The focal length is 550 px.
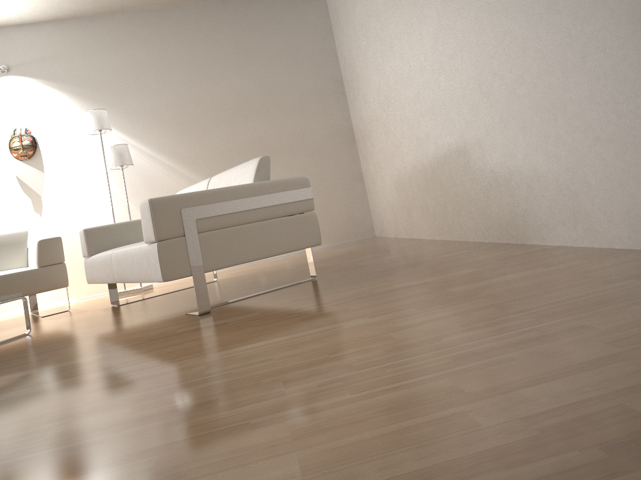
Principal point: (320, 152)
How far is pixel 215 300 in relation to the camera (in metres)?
3.00

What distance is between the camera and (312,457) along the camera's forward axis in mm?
817

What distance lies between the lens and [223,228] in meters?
2.71

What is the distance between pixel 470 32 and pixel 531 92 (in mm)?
608

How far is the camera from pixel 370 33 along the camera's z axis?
4.66 metres

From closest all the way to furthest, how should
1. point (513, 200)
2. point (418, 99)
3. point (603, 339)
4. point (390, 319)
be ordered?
point (603, 339)
point (390, 319)
point (513, 200)
point (418, 99)

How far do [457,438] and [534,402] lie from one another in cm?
15

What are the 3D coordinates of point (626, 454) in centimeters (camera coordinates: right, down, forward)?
(37, 36, 66)

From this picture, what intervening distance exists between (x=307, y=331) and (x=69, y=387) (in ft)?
2.35

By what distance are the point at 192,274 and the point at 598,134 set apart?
1.83m

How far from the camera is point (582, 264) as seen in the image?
192 cm

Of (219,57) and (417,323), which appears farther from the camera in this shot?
(219,57)

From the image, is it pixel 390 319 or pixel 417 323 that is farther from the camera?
pixel 390 319

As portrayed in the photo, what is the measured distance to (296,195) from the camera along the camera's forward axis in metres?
2.95

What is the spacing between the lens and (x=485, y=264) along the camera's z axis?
235 cm

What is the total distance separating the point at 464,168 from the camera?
331 cm

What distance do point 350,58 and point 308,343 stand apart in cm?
419

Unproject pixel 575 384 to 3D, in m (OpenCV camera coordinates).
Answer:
(0.42, 0.38, 0.89)

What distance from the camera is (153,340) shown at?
6.95 ft

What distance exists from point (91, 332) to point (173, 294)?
1.17 m

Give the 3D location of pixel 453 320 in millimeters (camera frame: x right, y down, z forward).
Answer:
(360, 455, 1484)

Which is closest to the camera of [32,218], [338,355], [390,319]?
[338,355]

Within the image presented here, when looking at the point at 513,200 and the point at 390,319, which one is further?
the point at 513,200
